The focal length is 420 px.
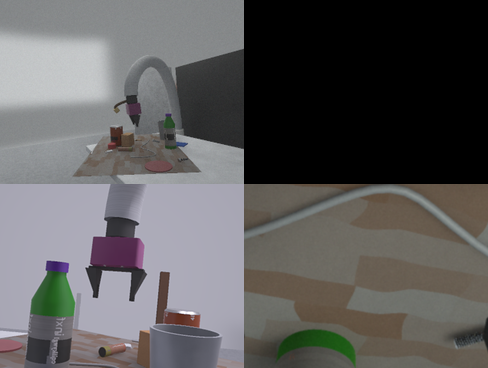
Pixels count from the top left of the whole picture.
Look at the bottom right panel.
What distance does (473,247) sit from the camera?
0.244 meters

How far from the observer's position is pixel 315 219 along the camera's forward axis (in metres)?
0.233

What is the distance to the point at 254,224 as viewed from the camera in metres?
0.235

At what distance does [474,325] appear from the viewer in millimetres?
295

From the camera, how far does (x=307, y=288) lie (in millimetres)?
268

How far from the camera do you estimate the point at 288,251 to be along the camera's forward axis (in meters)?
0.248

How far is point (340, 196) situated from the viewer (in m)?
0.219

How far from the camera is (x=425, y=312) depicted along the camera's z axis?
0.936ft

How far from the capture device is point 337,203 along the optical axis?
0.222 meters
